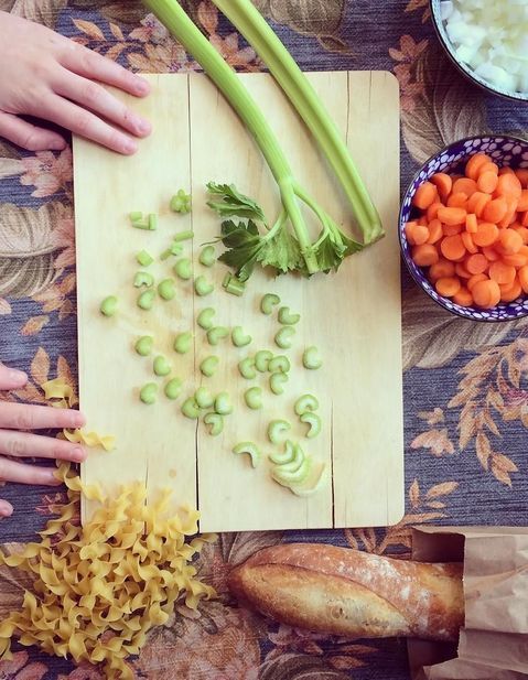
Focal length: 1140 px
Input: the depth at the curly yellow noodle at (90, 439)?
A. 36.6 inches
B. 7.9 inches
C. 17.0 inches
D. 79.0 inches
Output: A. 36.6 inches
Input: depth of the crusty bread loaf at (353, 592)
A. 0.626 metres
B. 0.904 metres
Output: B. 0.904 metres
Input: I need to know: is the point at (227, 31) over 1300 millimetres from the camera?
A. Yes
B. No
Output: B. No
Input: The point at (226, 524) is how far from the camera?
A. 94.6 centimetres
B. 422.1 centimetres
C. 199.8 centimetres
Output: A. 94.6 centimetres
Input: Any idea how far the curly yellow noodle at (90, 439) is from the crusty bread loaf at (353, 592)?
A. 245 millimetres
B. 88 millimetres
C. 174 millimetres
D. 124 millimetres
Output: A. 245 millimetres
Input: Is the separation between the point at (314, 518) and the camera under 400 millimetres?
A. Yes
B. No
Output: B. No
